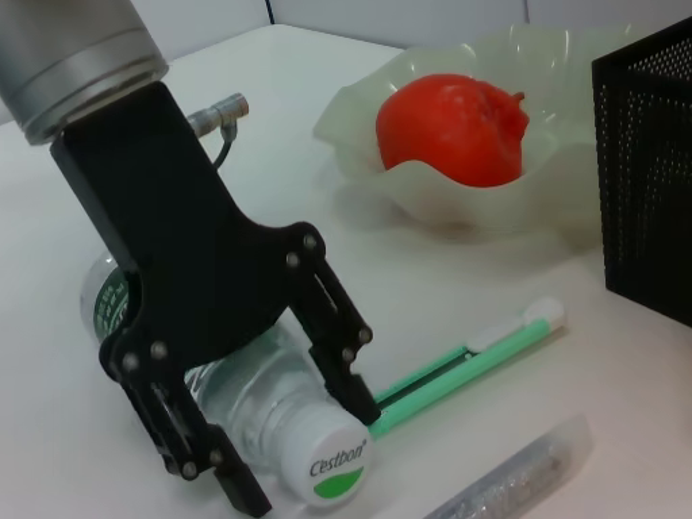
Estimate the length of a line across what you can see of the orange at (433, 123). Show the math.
True size ~ 8.2 cm
Edge pixels: (379, 112), (520, 142)
Apparent size = sqrt((520 - 379)**2 + (142 - 112)**2) = 144 px
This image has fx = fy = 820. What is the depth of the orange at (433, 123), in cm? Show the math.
Depth = focal length * true size / apparent size = 820 * 8.2 / 144 = 46.7 cm
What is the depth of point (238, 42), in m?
0.921
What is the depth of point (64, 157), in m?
0.263
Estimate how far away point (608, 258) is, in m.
0.366
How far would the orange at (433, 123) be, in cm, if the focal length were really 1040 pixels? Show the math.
Depth = focal length * true size / apparent size = 1040 * 8.2 / 144 = 59.2 cm
